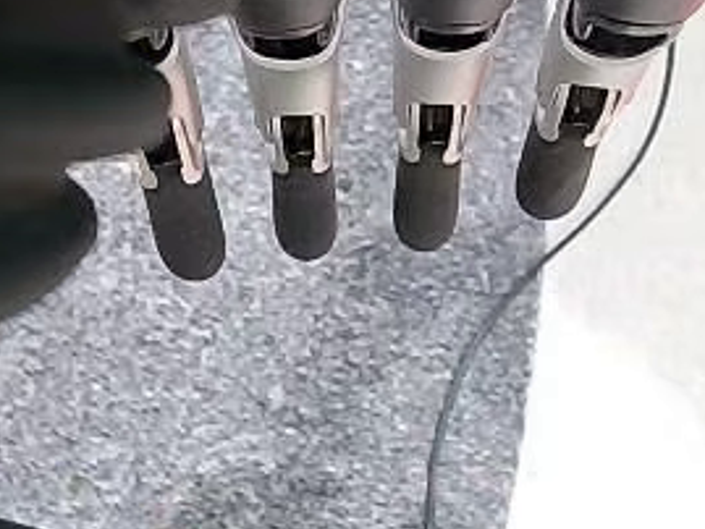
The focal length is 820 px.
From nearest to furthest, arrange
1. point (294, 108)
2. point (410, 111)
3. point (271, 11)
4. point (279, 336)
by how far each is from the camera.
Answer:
point (271, 11), point (294, 108), point (410, 111), point (279, 336)

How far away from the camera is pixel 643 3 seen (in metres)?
0.12

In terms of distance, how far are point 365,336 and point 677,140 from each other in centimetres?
31.0

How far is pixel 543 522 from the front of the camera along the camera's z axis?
0.55 meters

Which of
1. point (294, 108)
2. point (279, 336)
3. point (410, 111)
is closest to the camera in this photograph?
point (294, 108)

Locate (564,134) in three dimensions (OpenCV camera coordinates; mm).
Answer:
(42, -25, 172)

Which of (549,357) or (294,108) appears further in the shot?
(549,357)

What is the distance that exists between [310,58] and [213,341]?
40.4 cm

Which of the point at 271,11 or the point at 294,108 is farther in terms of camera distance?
the point at 294,108

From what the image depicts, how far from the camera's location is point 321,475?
0.52m

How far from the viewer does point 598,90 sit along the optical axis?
6.11 inches

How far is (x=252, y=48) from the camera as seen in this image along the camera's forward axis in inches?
5.51

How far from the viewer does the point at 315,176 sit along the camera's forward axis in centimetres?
18.0

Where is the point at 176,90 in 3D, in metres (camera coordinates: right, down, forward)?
(-0.025, -0.024, 0.123)

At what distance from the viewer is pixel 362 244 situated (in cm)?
58.0

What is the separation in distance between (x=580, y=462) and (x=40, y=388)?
1.186ft

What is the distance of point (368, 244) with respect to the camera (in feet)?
1.90

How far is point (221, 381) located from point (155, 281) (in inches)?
3.01

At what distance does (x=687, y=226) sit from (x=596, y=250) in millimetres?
84

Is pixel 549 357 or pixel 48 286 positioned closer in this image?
pixel 48 286

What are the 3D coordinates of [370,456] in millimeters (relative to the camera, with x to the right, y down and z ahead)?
(13, 126, 531)

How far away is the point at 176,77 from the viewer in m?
0.12
